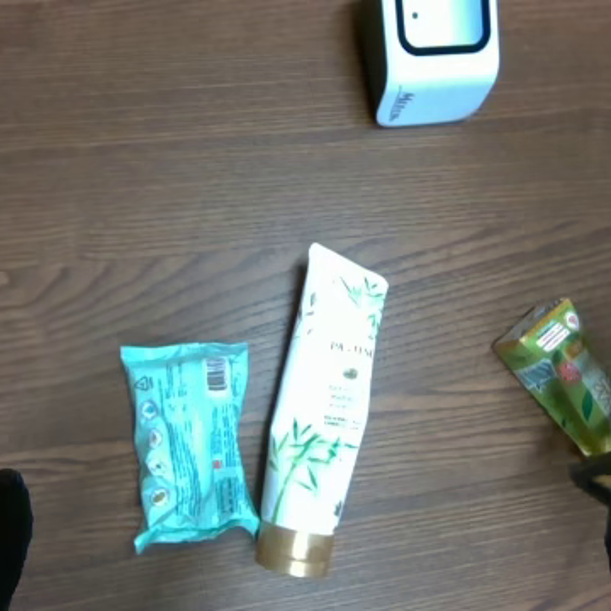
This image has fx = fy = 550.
<question>The arm nudges the tube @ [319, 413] directly toward the packet @ [189, 379]. In which image direction does the tube move, right or left?</question>
<answer>left</answer>
<question>Would pushing the packet @ [189, 379] to the right, as seen from the camera, move it toward the tube?</question>
<answer>yes</answer>
